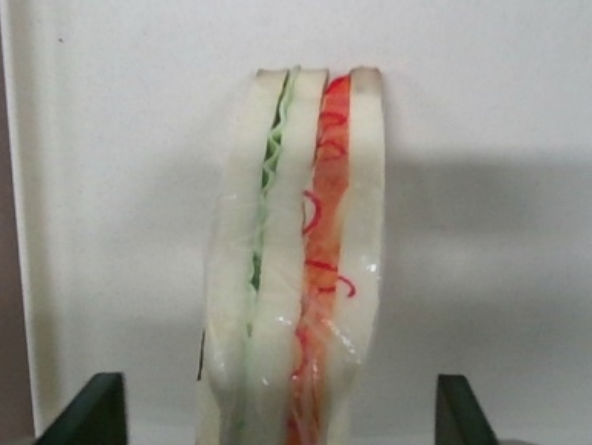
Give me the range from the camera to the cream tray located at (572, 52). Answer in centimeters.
I'd say 21.0 cm.

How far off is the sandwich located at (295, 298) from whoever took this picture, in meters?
0.161 m or so.

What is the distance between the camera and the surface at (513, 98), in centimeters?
Close to 21.6 cm.

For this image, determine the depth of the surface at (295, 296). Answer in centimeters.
Approximately 16.2 cm.

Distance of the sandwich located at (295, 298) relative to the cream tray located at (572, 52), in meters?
That's roughly 0.140 m.

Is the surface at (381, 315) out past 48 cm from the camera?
no

